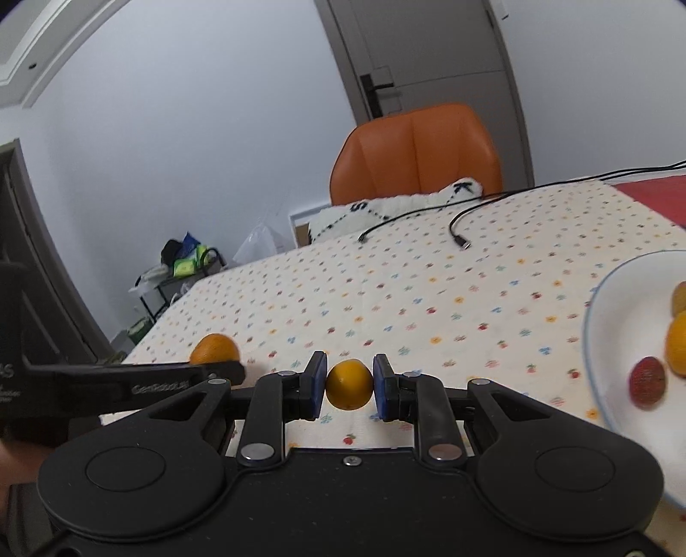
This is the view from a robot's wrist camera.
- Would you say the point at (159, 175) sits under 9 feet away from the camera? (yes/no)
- yes
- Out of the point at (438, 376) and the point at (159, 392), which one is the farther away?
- the point at (438, 376)
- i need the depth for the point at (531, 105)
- 4.1 feet
